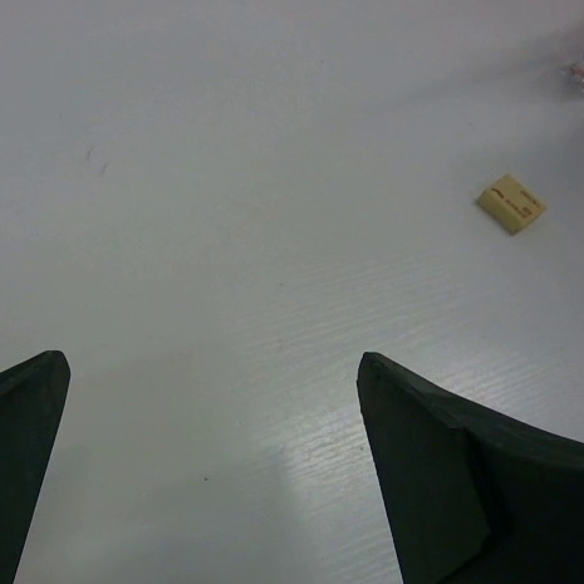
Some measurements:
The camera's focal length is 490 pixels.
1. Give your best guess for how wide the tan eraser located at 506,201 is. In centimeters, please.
3.1
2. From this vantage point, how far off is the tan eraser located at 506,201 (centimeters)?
29.2
